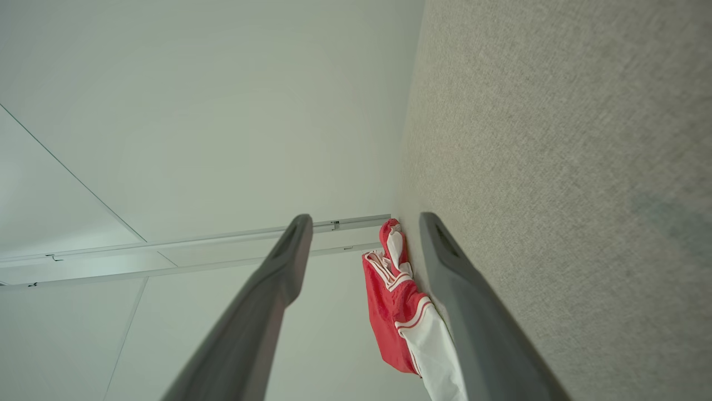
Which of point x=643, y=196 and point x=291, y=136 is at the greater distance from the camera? point x=291, y=136
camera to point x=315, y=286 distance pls approx. 1.008 m
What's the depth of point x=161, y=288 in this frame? approx. 1.025 m
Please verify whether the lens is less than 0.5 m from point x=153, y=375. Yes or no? no
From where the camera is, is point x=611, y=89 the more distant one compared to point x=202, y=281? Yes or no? no
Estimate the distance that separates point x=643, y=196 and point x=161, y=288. approx. 1.302 m
